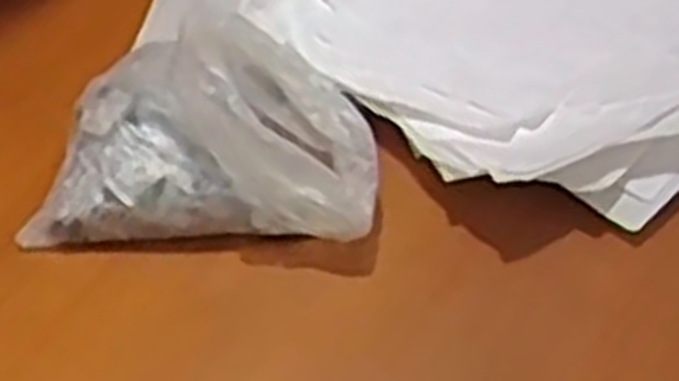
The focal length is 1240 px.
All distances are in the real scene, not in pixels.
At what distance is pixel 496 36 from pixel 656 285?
0.808 ft

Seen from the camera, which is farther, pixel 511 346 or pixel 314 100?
pixel 314 100

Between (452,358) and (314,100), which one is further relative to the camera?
(314,100)

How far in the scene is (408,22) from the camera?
101.2 centimetres

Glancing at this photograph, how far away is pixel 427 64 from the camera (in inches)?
39.00

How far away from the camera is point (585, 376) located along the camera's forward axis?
0.85 meters

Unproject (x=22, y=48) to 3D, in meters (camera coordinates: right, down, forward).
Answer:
(-0.276, -0.124, 1.074)

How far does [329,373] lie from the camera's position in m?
0.84

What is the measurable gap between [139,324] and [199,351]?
0.164ft

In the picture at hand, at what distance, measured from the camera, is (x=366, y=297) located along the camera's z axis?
34.81 inches

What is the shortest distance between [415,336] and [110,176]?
0.821ft

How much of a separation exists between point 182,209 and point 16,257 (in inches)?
5.05

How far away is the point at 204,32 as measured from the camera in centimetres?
88.8

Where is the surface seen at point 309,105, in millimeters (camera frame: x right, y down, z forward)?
(-23, -65, 942)

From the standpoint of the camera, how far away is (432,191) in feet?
3.07

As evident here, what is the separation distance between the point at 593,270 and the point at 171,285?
0.31 m

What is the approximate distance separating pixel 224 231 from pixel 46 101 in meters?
0.23

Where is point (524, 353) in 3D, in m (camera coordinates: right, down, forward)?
(0.127, 0.111, 0.854)

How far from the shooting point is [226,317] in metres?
0.88

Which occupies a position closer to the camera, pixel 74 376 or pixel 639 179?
pixel 74 376

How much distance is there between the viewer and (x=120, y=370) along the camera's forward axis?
84.3 cm
